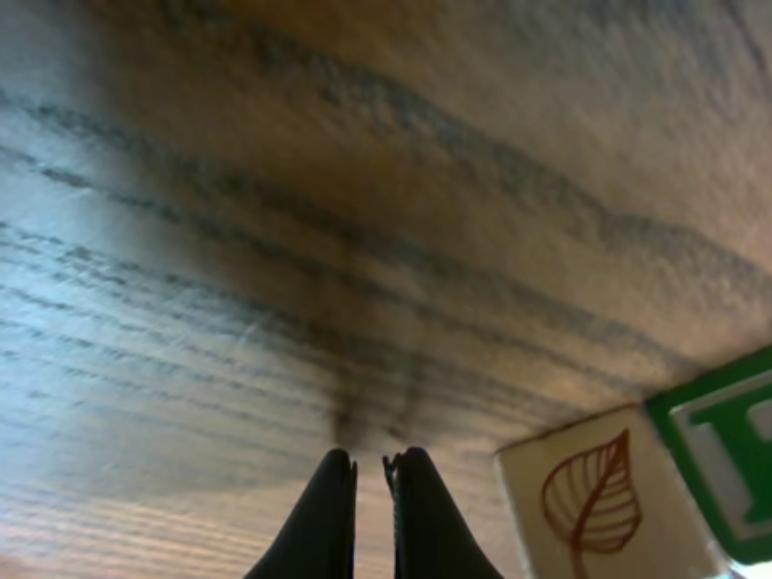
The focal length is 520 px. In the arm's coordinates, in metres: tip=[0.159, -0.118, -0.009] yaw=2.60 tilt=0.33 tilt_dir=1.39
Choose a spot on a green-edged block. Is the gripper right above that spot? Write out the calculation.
Green-edged block: at (767, 425)
Going straight down, the gripper lands at: (358, 448)
Error right in the picture ≈ 0.064 m
Error up in the picture ≈ 0.018 m
Picture right, in the arm's axes = (cos(yaw), sin(yaw)) = (cos(2.60), sin(2.60)) = (-0.857, 0.516)
Picture up, in the arm's axes = (-sin(yaw), cos(yaw)) = (-0.516, -0.857)
Move = error right · picture right + error up · picture up = 0.064 · (-0.857, 0.516) + 0.018 · (-0.516, -0.857) = (-0.064, 0.018) m
Goal = tip + move = (0.159, -0.118) + (-0.064, 0.018) = (0.095, -0.100) m
Distance to move = √((-0.064)² + 0.018²) = 0.066 m
Lined up (within 0.02 m)? 0.066 ≥ 0.02, so no
